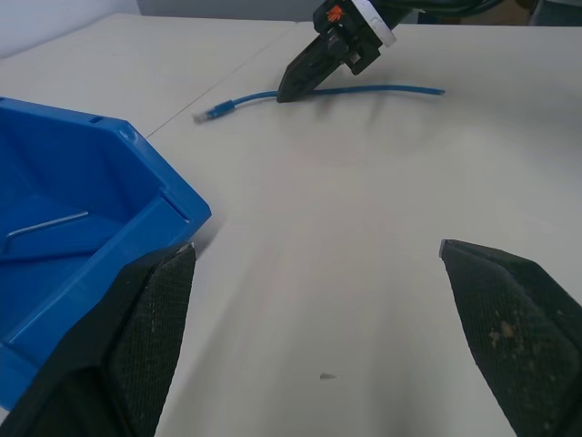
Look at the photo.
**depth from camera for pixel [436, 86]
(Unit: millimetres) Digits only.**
344

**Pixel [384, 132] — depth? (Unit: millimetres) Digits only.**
296

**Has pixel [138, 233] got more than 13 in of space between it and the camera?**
No.

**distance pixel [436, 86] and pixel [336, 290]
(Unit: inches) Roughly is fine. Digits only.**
10

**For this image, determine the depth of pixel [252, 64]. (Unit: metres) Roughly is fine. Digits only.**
0.42

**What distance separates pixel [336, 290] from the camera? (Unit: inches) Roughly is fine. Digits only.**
7

